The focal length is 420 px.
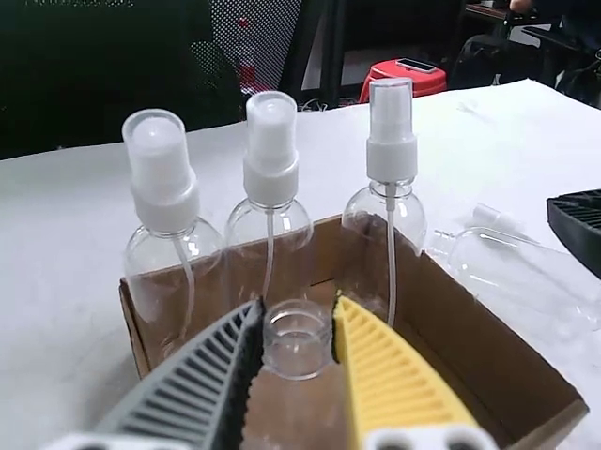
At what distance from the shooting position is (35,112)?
55.7 centimetres

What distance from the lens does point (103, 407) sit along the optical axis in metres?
0.255

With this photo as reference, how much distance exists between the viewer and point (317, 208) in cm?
41.0

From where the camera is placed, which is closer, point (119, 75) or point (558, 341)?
point (558, 341)

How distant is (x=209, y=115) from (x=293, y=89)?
0.460 feet

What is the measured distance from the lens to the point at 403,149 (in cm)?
19.2

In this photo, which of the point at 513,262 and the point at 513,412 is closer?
the point at 513,412

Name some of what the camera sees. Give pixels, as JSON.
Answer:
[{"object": "uncapped clear plastic bottle", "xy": [298, 346]}]

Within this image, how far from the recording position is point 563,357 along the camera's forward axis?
0.286 metres

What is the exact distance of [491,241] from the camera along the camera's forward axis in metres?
0.383

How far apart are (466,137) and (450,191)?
13.6cm

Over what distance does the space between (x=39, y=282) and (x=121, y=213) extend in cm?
10.0

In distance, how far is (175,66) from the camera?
1.917ft

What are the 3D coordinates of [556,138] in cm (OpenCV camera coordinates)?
(32.8, -11.4, 54.2)

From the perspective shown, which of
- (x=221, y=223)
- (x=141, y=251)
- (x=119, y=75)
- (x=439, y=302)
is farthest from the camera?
(x=119, y=75)

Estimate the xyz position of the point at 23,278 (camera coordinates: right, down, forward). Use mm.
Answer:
(-219, 41, 339)

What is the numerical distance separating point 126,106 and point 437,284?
508mm

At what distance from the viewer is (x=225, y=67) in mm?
614
